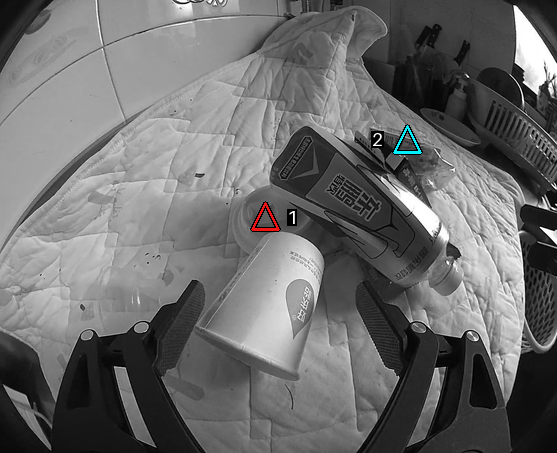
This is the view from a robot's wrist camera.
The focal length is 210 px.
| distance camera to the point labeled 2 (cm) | 23.4 |
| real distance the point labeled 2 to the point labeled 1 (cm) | 21.5 |
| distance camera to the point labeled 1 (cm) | 20.4 |
